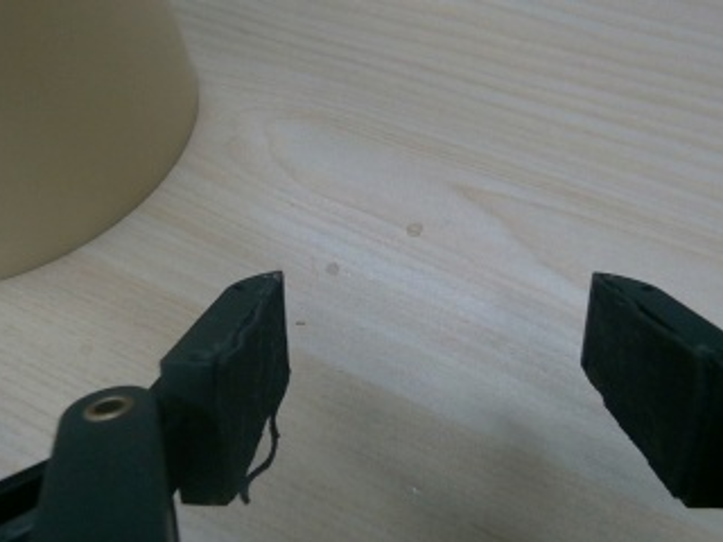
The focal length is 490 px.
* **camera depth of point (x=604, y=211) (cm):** 15.0
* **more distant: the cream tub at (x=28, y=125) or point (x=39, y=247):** point (x=39, y=247)
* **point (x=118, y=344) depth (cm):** 13.5
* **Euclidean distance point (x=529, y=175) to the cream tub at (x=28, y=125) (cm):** 13.9
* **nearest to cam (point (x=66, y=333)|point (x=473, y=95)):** point (x=66, y=333)
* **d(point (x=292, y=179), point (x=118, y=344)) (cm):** 7.0
